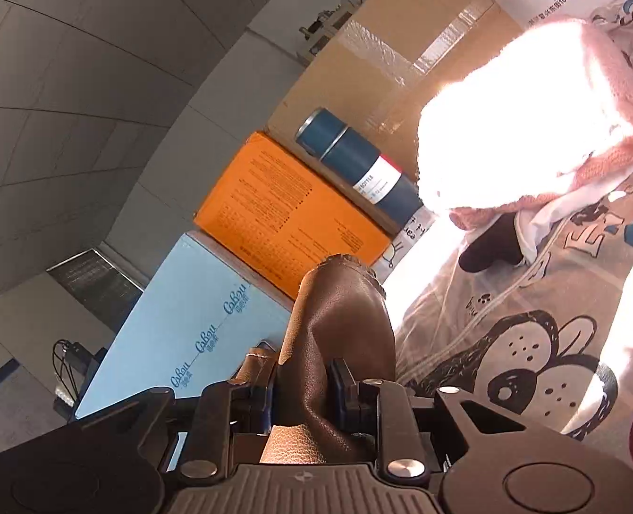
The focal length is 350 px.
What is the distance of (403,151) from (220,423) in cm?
51.0

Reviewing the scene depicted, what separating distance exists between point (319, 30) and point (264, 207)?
341.1 cm

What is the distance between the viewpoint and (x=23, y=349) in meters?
2.180

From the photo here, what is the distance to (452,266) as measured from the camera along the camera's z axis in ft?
1.092

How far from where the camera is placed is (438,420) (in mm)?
77

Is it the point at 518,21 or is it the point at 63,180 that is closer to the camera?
the point at 518,21

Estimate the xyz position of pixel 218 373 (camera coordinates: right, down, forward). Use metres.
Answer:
(-0.170, 0.201, 0.577)

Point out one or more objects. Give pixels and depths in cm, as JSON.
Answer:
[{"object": "orange box", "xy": [285, 209], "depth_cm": 57.1}, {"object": "printed bedsheet", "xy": [549, 336], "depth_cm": 17.5}, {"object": "blue bottle", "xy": [360, 167], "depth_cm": 46.1}]

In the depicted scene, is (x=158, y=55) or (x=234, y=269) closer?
(x=234, y=269)

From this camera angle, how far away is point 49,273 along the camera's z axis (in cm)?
310.7

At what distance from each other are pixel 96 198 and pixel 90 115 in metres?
1.314

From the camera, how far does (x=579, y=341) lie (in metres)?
0.152

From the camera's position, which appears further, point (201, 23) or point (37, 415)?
point (201, 23)

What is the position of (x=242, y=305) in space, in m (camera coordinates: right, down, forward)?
(-0.121, 0.079, 0.569)

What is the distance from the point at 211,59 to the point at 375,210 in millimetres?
3729

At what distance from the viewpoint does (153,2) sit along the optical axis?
6.041ft

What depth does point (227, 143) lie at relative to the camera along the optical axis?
3819mm

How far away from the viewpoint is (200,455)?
58mm
